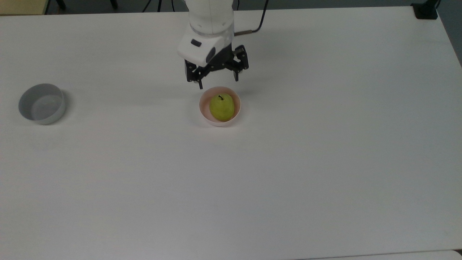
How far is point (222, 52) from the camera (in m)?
0.670
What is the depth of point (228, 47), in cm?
67.3
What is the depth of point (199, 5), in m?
0.548
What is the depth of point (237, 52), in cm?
73.2
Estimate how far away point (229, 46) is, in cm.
67.5
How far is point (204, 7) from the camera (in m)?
0.549
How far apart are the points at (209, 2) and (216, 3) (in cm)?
1.3
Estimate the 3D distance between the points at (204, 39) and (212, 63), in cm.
8.7
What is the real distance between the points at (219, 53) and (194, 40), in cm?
7.1
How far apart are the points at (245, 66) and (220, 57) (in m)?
0.108
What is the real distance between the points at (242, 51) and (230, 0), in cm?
17.4
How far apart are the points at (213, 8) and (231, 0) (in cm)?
4.1
